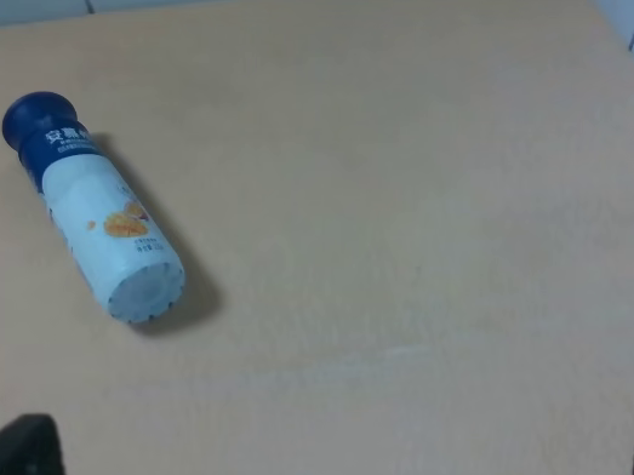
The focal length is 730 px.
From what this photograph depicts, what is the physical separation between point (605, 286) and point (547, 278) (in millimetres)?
34

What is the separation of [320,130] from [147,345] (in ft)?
0.703

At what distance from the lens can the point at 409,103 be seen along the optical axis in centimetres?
56.4

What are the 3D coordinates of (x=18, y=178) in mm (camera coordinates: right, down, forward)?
(-209, -41, 514)

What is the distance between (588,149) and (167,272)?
310 mm

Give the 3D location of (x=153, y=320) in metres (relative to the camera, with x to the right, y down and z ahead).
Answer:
(-0.097, 0.049, 0.434)

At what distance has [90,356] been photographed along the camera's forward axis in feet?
1.375

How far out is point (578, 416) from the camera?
1.273ft

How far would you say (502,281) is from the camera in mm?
449

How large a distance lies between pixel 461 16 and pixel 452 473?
413 millimetres

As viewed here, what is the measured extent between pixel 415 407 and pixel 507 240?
5.41 inches

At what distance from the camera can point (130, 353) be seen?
42.0cm

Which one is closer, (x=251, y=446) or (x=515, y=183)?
(x=251, y=446)

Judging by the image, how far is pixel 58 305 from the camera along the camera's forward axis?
44.2cm

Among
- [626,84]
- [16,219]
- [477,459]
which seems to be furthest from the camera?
[626,84]

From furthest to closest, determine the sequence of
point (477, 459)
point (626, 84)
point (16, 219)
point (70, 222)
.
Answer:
1. point (626, 84)
2. point (16, 219)
3. point (70, 222)
4. point (477, 459)

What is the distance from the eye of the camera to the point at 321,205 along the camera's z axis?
1.624 feet

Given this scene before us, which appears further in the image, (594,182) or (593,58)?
(593,58)

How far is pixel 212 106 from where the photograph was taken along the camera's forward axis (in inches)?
22.27

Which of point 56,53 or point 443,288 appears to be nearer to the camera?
point 443,288

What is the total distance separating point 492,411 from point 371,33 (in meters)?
0.357

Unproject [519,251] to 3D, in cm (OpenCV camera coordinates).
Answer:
(12.8, 0.9, 46.5)

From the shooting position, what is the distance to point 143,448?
0.381 meters
